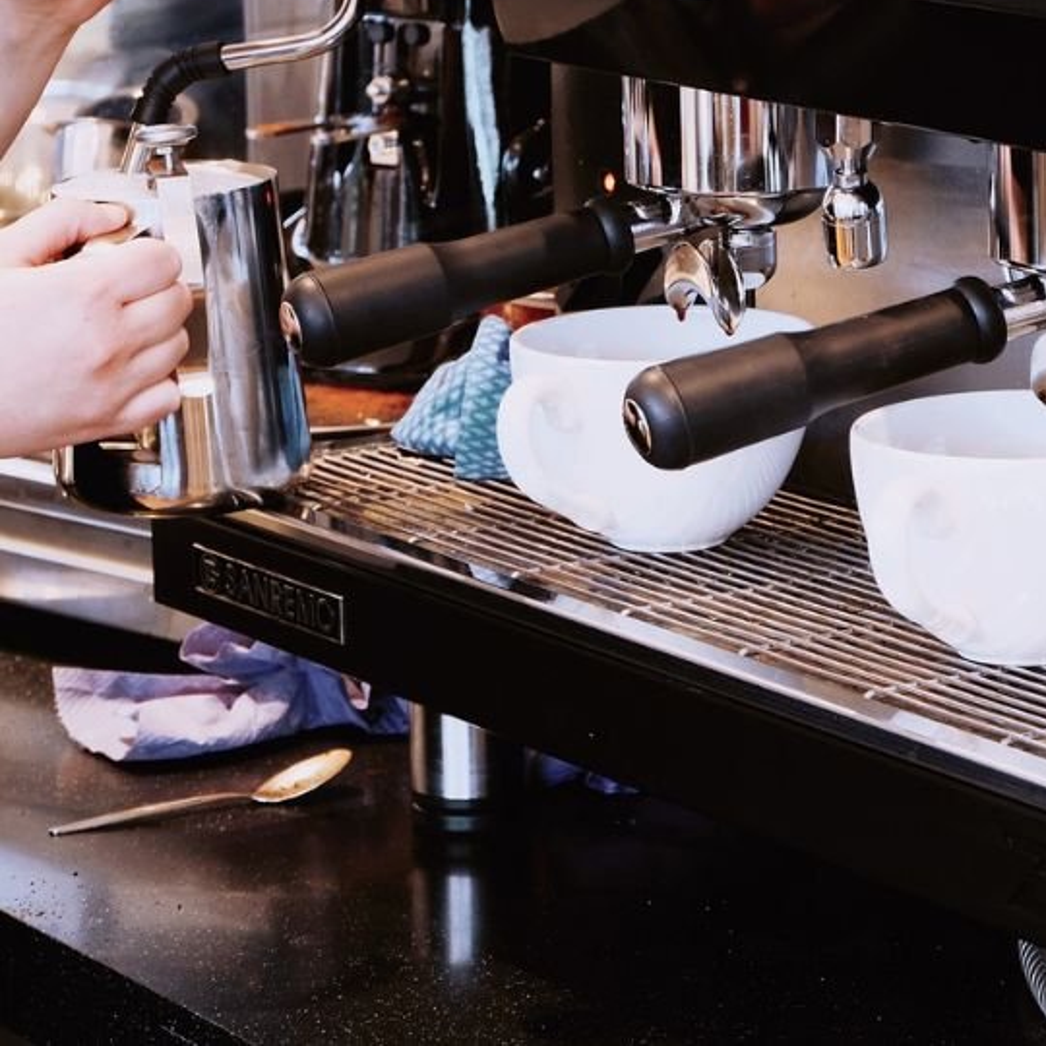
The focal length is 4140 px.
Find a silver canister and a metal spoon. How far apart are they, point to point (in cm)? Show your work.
Silver canister: pixel (225, 341), depth: about 167.4 cm
Metal spoon: pixel (262, 793), depth: about 176.4 cm
Offset across the image: about 19.2 cm
Depth offset = 176.4 - 167.4 = 9.0 cm
Total distance = sqrt(offset across the image^2 + depth offset^2) = sqrt(19.2^2 + 9.0^2) = 21.2 cm
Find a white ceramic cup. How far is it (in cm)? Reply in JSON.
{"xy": [1017, 516], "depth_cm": 143.6}
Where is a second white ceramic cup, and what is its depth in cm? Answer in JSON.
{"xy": [593, 434], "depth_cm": 160.2}
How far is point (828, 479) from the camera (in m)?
1.705
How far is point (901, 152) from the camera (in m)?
1.652
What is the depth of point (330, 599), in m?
1.652
